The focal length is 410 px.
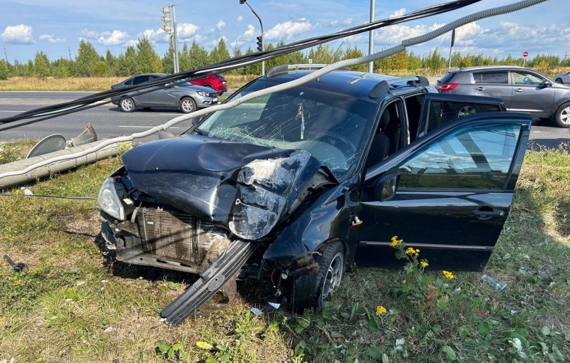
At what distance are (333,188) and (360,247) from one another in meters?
0.61

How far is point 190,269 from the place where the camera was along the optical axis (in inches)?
109

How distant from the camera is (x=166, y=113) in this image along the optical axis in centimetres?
1641

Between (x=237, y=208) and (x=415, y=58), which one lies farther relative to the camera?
(x=415, y=58)

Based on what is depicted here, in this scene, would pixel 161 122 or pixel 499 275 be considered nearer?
pixel 499 275

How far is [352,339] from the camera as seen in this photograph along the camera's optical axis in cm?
280

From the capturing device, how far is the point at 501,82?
38.9 feet

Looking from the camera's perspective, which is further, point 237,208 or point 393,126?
point 393,126

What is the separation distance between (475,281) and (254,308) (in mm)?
2062

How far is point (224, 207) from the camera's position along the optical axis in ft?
8.75

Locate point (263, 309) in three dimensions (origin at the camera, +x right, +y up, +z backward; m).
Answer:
(-0.16, -0.92, -2.93)

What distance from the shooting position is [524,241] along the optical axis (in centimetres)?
449

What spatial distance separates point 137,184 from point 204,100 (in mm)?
13805

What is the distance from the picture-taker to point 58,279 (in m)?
3.24

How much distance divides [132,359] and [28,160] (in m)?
4.48

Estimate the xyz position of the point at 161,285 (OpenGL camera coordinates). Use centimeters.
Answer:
(-98, -82, -323)

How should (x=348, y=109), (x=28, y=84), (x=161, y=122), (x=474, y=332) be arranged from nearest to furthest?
(x=474, y=332) → (x=348, y=109) → (x=161, y=122) → (x=28, y=84)

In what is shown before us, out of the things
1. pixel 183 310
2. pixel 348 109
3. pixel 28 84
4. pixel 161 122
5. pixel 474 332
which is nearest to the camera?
pixel 183 310

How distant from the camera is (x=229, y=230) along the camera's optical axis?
271 centimetres

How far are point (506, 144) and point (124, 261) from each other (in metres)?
3.04

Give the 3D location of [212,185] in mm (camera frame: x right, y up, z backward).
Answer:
(-480, -26, -2705)

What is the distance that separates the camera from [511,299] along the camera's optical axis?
3420 millimetres

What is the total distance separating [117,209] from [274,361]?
58.3 inches
